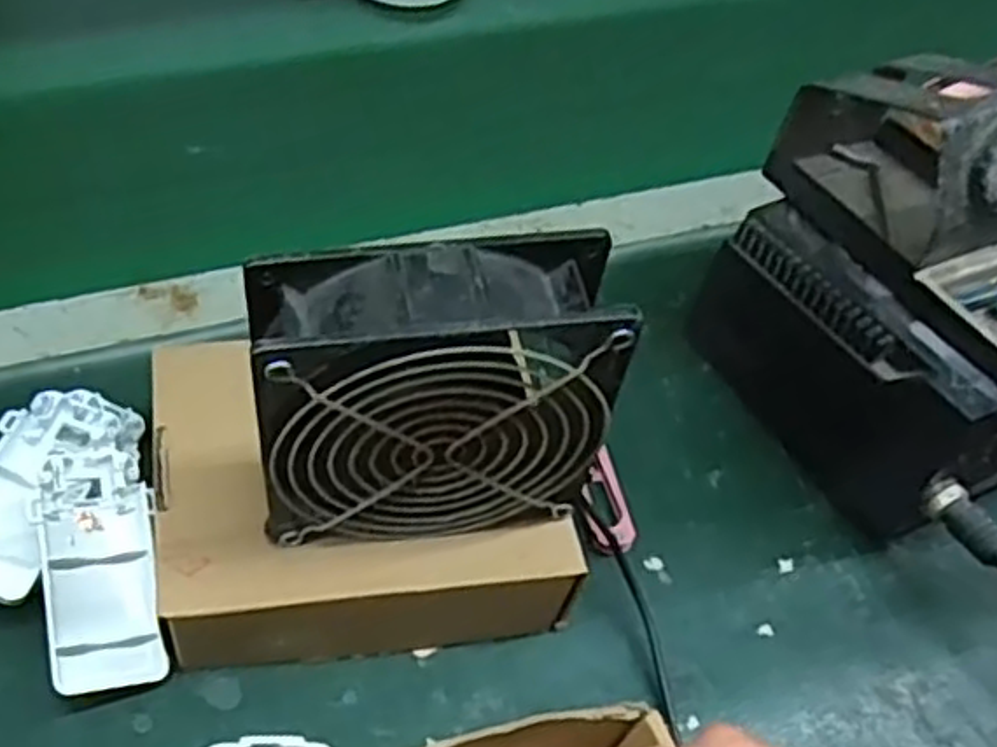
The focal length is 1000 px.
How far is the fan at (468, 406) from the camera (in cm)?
35.0
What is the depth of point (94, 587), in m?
0.399
